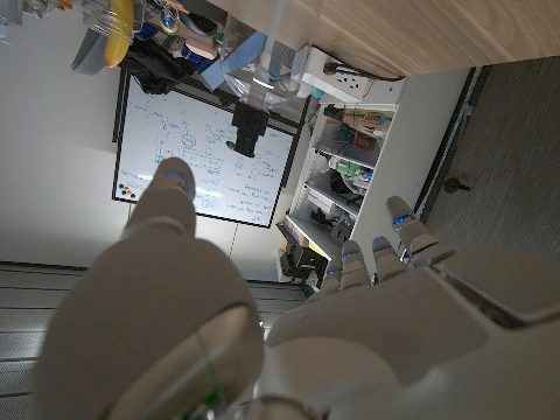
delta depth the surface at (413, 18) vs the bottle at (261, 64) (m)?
0.09 metres
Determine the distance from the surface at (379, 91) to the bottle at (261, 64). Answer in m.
1.60 metres
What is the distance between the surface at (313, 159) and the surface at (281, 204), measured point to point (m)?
0.51 metres
